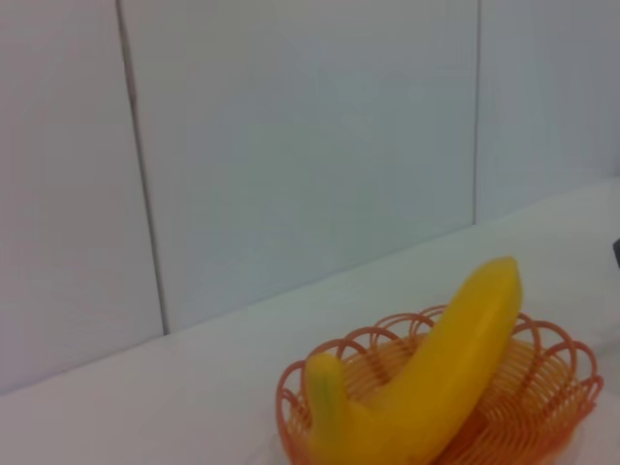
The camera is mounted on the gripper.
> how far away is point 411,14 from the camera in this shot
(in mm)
Point 411,14 has a depth from the camera of 548 millimetres.
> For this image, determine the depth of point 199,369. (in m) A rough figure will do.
From the lens, point 199,369 is about 0.42 metres away.
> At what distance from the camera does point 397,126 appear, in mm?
The depth of point 397,126 is 571 millimetres.
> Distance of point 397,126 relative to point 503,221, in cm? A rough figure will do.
The vector from point 503,221 to point 397,126 has a length of 21 centimetres.
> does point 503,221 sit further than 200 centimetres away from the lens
nope
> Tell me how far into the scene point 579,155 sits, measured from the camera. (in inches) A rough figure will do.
From the lens, point 579,155 is about 32 inches away.
